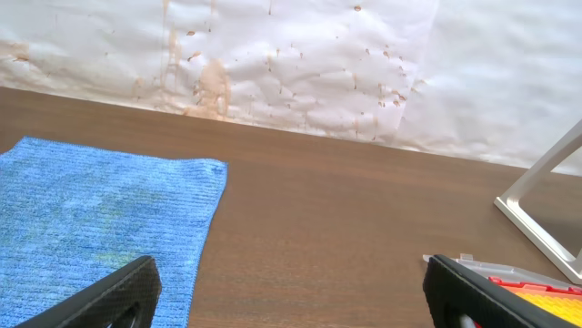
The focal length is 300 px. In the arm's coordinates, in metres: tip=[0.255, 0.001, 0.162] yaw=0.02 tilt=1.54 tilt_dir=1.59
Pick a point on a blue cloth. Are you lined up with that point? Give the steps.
Blue cloth: pixel (102, 206)
Where the gripper would land if it went straight down: below the picture
Gap right in the picture ~ -0.201 m
Gap up in the picture ~ 0.197 m
Picture right, in the arm's axes = (cos(yaw), sin(yaw)) = (cos(0.02), sin(0.02)) = (1.000, 0.020)
Picture up, in the arm's axes = (-sin(yaw), cos(yaw)) = (-0.020, 1.000)
Move = gap right * picture right + gap up * picture up = -0.201 * (1.000, 0.020) + 0.197 * (-0.020, 1.000) = (-0.205, 0.193) m
New position = tip + move = (0.255, 0.001) + (-0.205, 0.193) = (0.050, 0.194) m
Length of the move = sqrt((-0.205)**2 + 0.193**2) = 0.282 m
Lined up (within 0.02 m)? 0.282 >= 0.02, so no
